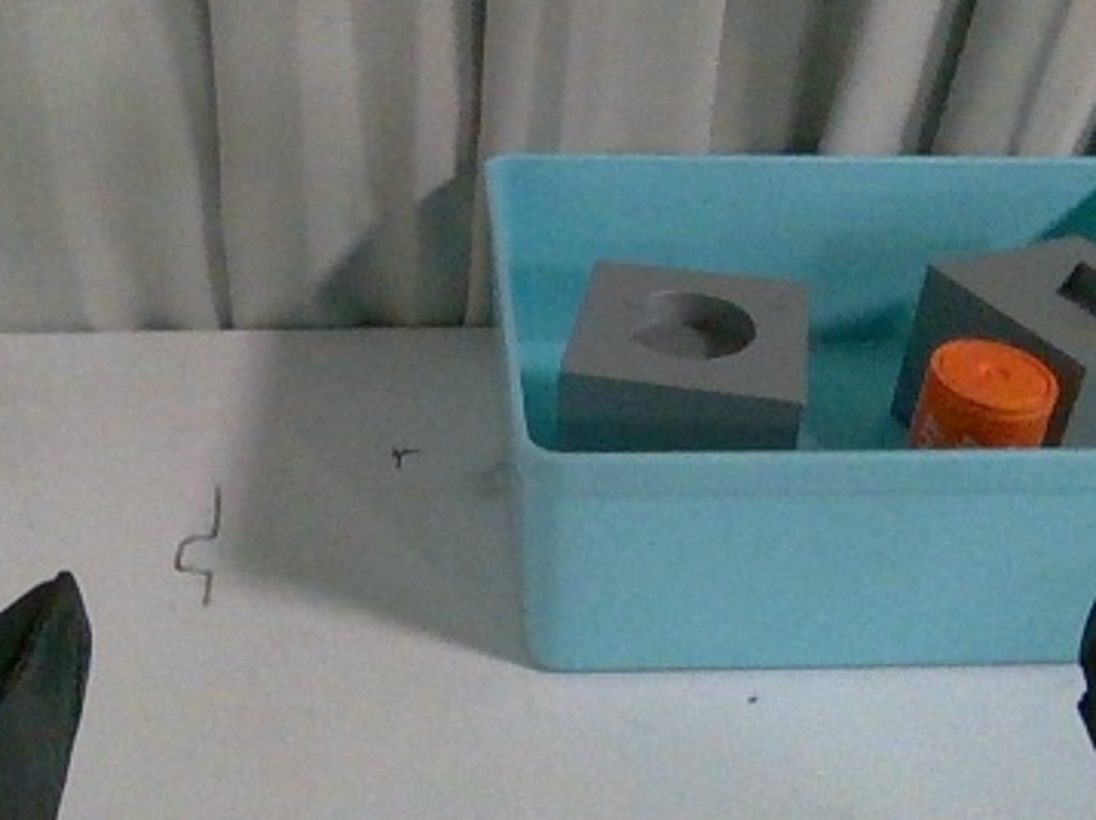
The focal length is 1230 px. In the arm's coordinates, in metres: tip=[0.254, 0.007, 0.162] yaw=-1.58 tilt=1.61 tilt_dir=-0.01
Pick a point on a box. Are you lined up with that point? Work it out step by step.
Box: at (941, 549)
Going straight down, the gripper lands: below the image
Gap right in the image ~ 0.162 m
Gap up in the image ~ 0.244 m
Image right, in the arm's axes = (cos(yaw), sin(yaw)) = (cos(-1.58), sin(-1.58)) = (-0.009, -1.000)
Image up, in the arm's axes = (-sin(yaw), cos(yaw)) = (1.000, -0.009)
Move = gap right * image right + gap up * image up = 0.162 * (-0.009, -1.000) + 0.244 * (1.000, -0.009) = (0.243, -0.164) m
Target = tip + move = (0.254, 0.007) + (0.243, -0.164) = (0.497, -0.157) m
Length of the move = sqrt(0.243**2 + (-0.164)**2) = 0.293 m
Lined up (within 0.02 m)? 0.293 >= 0.02, so no
